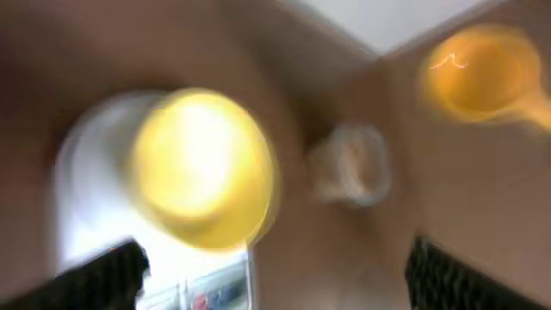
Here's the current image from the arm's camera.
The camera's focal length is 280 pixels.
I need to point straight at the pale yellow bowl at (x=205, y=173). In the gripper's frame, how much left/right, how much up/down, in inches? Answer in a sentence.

To center the pale yellow bowl at (x=205, y=173) on the tool axis, the gripper moves 2.6 in left and 2.3 in down.

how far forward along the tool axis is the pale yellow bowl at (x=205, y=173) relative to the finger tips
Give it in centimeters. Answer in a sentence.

Ignoring sideways offset, the pale yellow bowl at (x=205, y=173) is ahead of the fingertips along the gripper's pointing direction by 15.6 cm.

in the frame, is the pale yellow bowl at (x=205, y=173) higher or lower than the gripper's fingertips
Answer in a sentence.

In the frame, the pale yellow bowl at (x=205, y=173) appears higher than the gripper's fingertips.

